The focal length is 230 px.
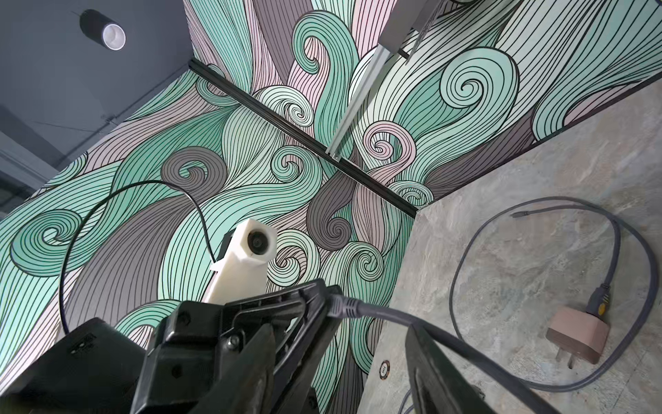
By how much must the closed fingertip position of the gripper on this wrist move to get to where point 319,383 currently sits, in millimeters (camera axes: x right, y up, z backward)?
(-48, -396, -528)

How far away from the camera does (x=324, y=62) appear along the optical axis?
1.961 ft

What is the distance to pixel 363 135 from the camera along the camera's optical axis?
2.420ft

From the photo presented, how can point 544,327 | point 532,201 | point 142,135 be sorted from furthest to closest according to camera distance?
point 142,135
point 532,201
point 544,327

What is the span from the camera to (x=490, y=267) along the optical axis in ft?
1.481

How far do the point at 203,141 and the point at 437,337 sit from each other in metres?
0.825

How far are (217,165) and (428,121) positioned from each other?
0.629 m

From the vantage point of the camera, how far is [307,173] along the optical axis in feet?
2.681

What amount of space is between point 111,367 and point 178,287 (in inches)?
20.09

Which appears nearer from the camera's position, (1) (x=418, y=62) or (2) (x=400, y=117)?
(1) (x=418, y=62)

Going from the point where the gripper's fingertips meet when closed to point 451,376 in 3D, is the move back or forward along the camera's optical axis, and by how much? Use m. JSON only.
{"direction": "back", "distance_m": 0.028}

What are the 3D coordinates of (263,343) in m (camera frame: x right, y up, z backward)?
(-0.028, -0.049, -0.088)

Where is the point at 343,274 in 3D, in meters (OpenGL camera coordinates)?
(0.023, -0.207, -0.741)

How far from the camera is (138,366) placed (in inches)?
6.43

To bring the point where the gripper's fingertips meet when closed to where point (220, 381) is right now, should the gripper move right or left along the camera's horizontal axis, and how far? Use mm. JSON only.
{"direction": "left", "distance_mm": 34}

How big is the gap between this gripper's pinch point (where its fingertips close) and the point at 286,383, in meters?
0.052

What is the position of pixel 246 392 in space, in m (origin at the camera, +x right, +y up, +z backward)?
(-0.029, -0.055, -0.073)

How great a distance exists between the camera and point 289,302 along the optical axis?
0.136 meters

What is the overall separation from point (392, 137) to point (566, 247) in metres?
0.463

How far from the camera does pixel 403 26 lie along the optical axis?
1.128 feet

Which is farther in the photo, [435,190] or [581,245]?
[435,190]

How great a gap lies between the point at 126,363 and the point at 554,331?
432mm

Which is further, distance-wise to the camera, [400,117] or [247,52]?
[247,52]

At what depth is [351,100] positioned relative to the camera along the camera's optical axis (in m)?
0.623

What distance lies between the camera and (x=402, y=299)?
25.53 inches

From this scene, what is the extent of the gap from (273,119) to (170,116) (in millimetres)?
311

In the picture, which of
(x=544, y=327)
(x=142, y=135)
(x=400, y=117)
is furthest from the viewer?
(x=142, y=135)
